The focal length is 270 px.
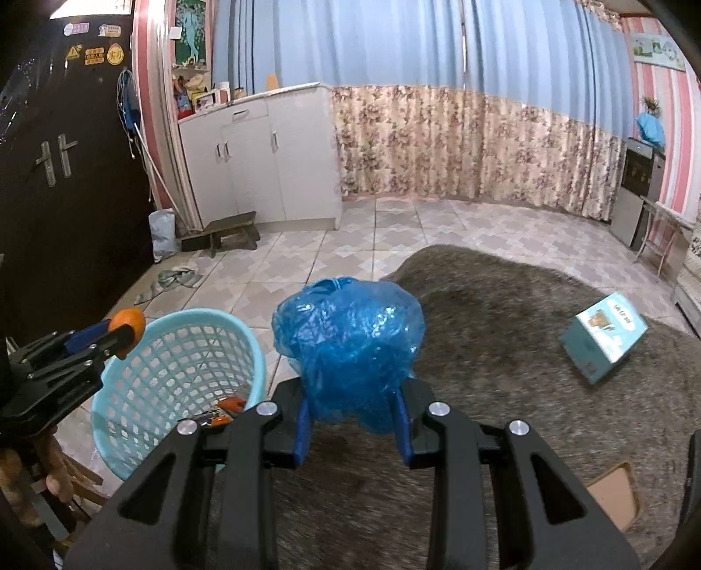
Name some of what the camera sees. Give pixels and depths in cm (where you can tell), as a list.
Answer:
- orange (137, 319): 18.2 cm
- crumpled blue plastic bag (351, 347): 8.8 cm
- light blue carton (605, 338)
- grey rug (504, 351): 24.6 cm
- basket (184, 351): 34.9 cm

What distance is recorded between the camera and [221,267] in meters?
1.43

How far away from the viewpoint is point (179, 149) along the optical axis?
1.34 meters

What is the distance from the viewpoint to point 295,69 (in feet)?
4.75

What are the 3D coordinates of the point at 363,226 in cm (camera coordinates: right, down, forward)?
(8.1, -39.6, 171.5)

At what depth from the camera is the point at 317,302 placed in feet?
0.34

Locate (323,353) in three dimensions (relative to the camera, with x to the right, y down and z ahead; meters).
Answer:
(-0.009, 0.021, 0.088)

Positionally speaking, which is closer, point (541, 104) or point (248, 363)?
point (248, 363)

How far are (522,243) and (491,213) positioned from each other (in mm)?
478

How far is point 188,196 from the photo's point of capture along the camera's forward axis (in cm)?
153.6

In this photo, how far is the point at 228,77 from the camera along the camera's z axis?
144.4 cm

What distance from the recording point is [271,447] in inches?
2.42

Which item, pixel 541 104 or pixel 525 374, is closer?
pixel 525 374

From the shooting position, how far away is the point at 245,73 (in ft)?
4.67

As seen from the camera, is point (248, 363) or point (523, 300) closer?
point (523, 300)

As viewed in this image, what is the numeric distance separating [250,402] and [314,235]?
1512 mm

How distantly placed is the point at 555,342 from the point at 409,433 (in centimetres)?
27.8

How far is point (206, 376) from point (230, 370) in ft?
0.17
